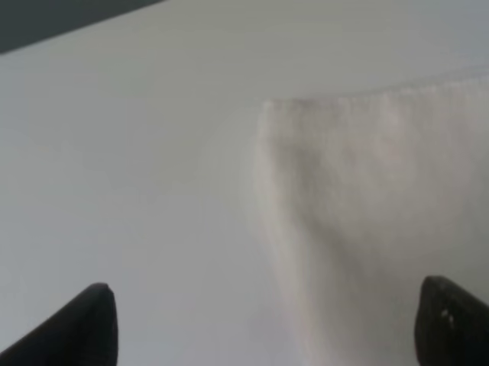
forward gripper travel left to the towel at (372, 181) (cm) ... 10
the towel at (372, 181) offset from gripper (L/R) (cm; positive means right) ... 6
